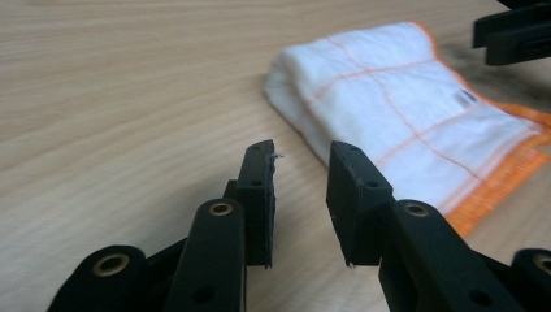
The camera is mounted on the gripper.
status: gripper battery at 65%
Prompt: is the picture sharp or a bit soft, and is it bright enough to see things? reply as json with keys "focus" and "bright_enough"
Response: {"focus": "a bit soft", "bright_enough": true}

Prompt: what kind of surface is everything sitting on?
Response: it's a light surface with a wood grain look.

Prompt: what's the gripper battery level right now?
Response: the gripper battery is at 65%.

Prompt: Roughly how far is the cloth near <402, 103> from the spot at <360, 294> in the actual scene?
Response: Approx. 10 centimetres.

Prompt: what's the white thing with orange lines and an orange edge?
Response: a folded cloth

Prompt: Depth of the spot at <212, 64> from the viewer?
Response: Approx. 17 centimetres.

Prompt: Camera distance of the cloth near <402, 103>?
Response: Approx. 15 centimetres.

